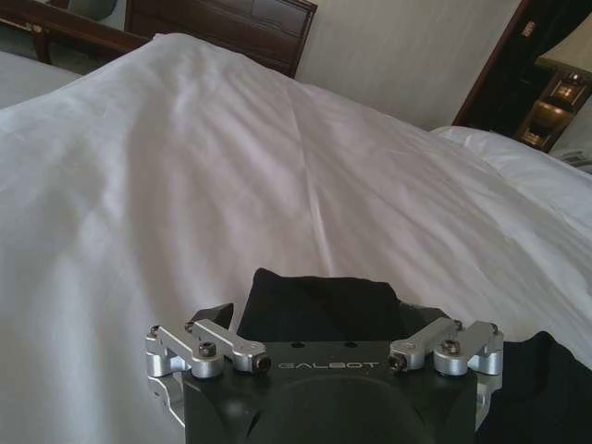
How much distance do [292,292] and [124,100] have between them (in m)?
0.430

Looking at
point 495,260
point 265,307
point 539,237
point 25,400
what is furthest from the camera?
point 539,237

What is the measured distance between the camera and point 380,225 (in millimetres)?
464

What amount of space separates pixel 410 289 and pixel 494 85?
10.972ft

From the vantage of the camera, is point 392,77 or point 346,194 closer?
point 346,194

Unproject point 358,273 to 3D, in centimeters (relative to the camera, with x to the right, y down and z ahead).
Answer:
(5.8, 4.4, 34.8)

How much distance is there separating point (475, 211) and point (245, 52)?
2.276 m

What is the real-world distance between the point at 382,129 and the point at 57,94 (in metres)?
0.725

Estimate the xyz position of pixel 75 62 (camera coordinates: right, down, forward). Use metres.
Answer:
(-1.506, -1.114, 2.449)

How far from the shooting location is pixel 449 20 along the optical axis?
2.917m

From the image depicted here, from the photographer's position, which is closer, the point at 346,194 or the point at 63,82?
the point at 346,194

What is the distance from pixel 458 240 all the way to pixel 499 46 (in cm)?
319.8

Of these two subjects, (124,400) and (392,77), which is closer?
(124,400)

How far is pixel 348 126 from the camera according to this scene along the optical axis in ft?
2.721

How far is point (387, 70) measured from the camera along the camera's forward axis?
3.074 m

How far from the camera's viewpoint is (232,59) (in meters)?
1.014

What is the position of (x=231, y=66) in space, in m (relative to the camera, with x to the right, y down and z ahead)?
(-0.171, -0.417, 0.943)

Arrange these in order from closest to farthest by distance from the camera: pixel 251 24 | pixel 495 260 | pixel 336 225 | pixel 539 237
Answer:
1. pixel 336 225
2. pixel 495 260
3. pixel 539 237
4. pixel 251 24

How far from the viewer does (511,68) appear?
2961 millimetres

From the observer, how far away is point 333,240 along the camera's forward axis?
379 millimetres

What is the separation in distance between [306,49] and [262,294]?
3064mm

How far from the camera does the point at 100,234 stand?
274 millimetres

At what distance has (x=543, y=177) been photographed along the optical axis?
0.979 metres
